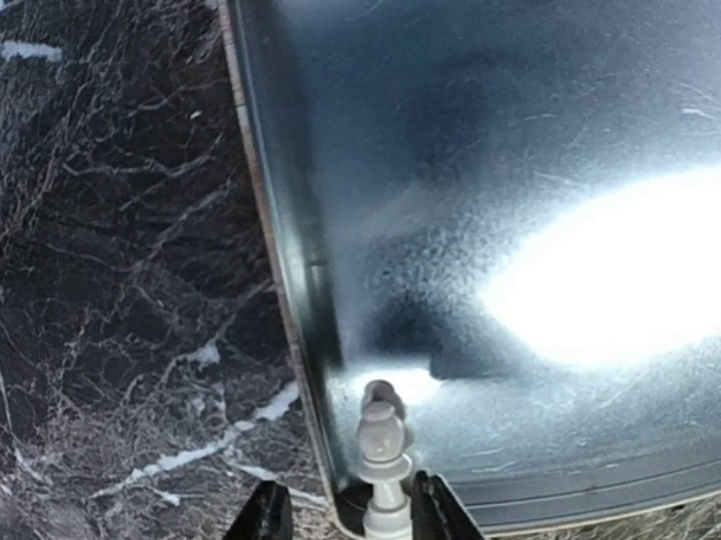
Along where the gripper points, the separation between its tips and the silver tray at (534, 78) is 1.7 inches.
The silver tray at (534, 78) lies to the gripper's right.
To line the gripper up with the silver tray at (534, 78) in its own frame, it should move 1.6 inches to the right and 3.2 inches up.
